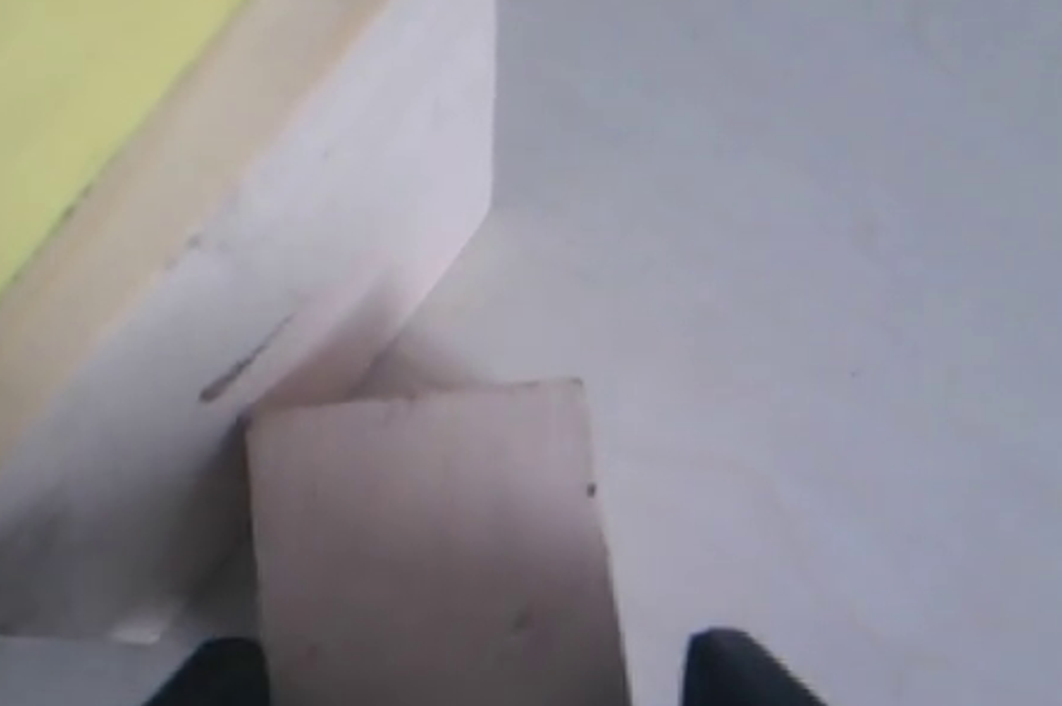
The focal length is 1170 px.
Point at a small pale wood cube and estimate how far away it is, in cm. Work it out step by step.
Pixel: (435, 595)
Edges: (260, 598), (604, 555)
Size in the image = sqrt((604 - 260)**2 + (598 - 555)**2) = 347 px
Physical size ~ 3.7 cm
Depth = focal length * physical size / size in the image = 1170 * 3.7 / 347 = 12.5 cm
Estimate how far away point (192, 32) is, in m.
0.093
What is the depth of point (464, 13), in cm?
11.5
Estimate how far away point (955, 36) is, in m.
0.182
